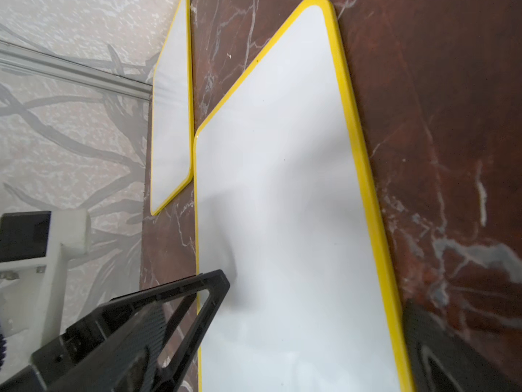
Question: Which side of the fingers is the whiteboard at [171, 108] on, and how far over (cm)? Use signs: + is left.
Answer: 17.7

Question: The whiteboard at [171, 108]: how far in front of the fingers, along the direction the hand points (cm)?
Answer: 32.7

